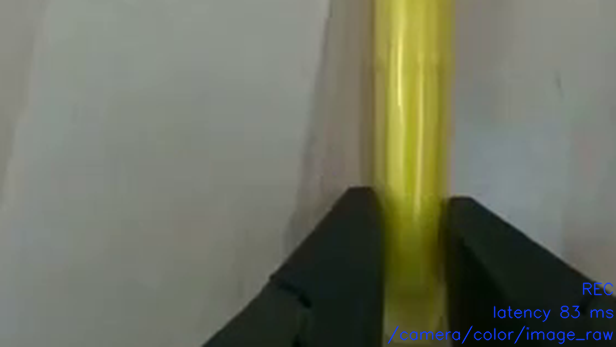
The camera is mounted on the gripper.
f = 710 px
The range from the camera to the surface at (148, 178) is 8.6 cm.
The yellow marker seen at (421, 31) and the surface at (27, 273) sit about 5.1 cm from each other.
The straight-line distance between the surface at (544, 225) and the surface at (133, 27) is 5.6 cm.
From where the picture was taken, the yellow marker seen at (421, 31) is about 7.9 cm away.
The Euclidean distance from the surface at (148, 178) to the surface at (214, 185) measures 0.9 cm.
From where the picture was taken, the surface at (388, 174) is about 8.2 cm away.
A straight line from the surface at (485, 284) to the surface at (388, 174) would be 1.6 cm long.
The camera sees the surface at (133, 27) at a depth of 8.6 cm.
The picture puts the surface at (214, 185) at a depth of 8.3 cm.
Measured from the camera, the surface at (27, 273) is 8.2 cm away.
